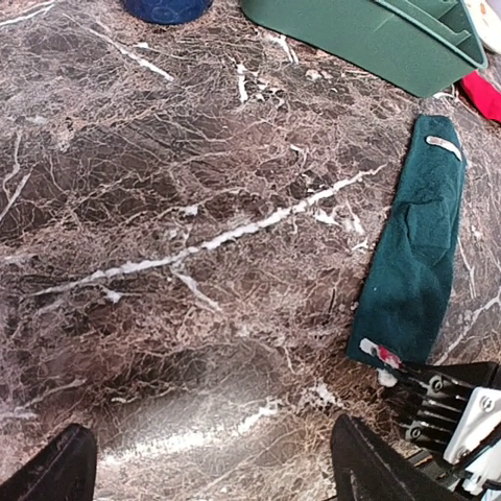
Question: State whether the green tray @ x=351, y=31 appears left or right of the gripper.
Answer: right

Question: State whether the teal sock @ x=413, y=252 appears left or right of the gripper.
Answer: right

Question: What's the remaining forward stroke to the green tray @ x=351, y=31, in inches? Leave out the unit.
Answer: 9.4

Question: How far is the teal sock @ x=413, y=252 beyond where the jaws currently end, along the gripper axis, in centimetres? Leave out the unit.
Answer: 15.9

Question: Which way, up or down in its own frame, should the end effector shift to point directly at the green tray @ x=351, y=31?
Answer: up

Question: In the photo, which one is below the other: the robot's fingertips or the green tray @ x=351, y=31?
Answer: the robot's fingertips

